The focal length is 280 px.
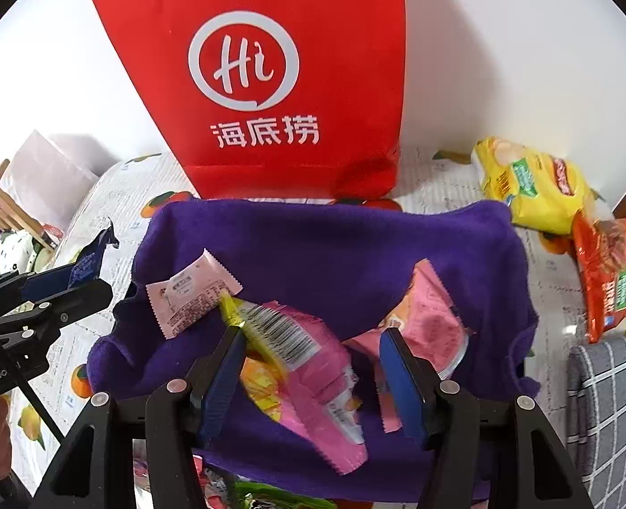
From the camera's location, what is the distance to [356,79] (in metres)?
0.160

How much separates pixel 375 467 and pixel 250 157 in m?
0.271

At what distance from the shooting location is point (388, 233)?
22.1 centimetres

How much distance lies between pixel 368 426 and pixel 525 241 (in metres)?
0.235

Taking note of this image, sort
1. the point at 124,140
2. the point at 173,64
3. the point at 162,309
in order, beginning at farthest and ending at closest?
the point at 124,140
the point at 162,309
the point at 173,64

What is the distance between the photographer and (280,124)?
203 mm

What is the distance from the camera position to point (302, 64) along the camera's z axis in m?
0.154

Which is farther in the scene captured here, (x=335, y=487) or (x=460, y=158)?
(x=460, y=158)

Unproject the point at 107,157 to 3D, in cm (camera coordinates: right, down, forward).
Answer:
(-40.8, -19.6, 41.3)

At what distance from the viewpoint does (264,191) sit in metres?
0.281

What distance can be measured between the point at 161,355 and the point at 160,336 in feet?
0.057

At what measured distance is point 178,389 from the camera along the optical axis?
0.071m

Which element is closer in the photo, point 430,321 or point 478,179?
point 430,321

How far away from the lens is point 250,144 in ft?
0.739

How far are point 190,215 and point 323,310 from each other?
159 mm

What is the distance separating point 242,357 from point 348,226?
0.151 meters

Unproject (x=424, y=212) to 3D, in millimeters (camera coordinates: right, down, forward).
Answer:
(112, -42, 260)

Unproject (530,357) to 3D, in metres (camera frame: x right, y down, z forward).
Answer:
(0.183, 0.085, 0.166)

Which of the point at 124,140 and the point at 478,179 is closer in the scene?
the point at 478,179

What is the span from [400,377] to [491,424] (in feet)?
0.122

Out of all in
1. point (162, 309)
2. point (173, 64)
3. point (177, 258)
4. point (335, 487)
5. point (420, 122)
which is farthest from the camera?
point (420, 122)

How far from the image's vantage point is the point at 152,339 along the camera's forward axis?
0.210 meters

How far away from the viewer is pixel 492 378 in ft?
0.497
